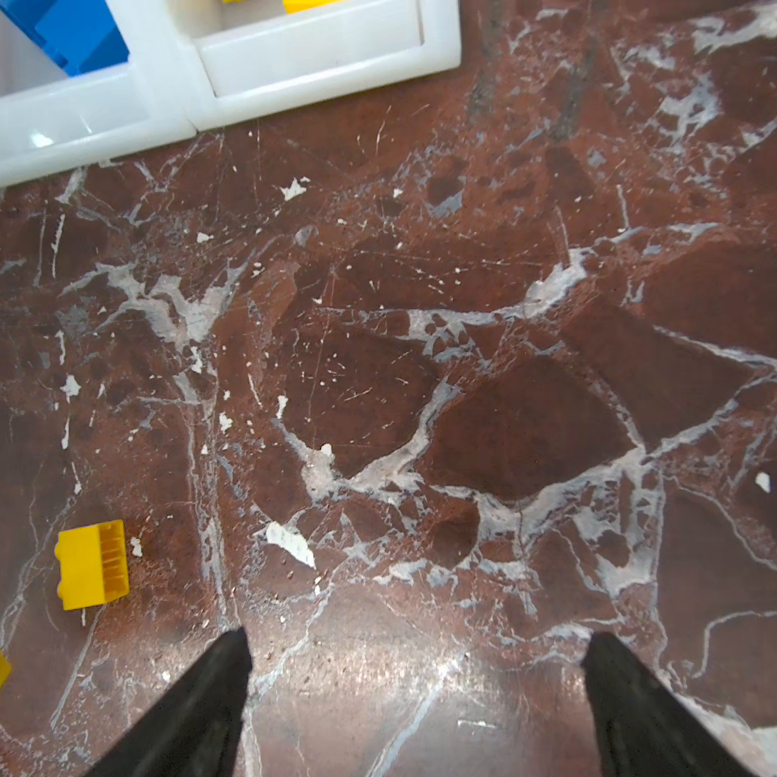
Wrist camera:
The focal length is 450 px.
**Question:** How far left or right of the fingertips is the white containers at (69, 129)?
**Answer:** 14.6 cm to the left

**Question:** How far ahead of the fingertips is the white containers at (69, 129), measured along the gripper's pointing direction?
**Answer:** 16.1 cm

